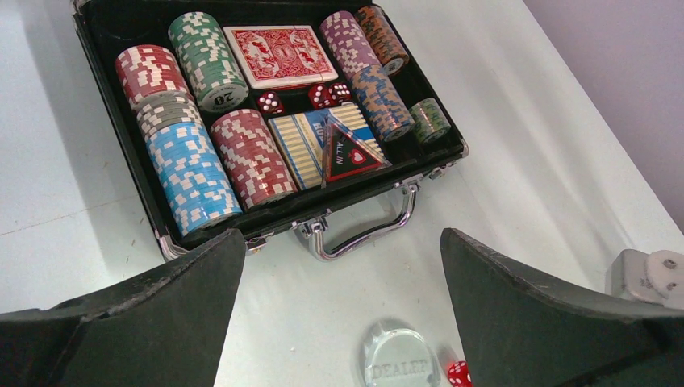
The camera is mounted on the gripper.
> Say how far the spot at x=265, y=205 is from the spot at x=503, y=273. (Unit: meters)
0.177 m
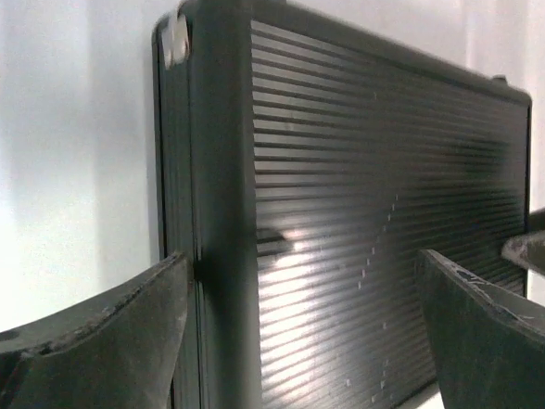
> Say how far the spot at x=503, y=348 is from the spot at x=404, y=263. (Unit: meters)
0.137 m
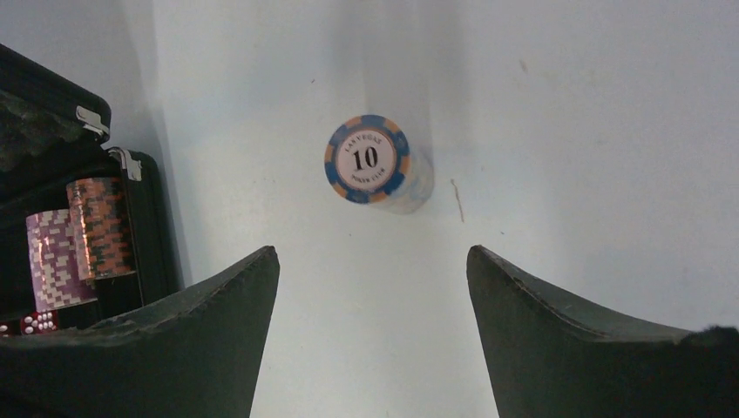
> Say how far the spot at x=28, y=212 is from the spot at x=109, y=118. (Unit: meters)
0.109 m
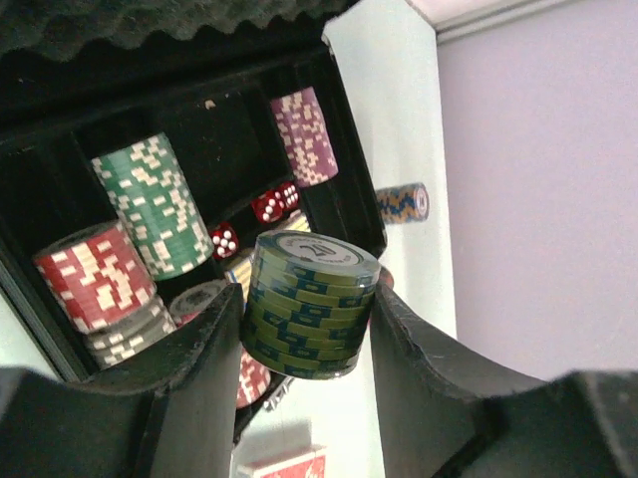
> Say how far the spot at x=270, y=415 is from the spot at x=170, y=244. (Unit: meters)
0.181 m
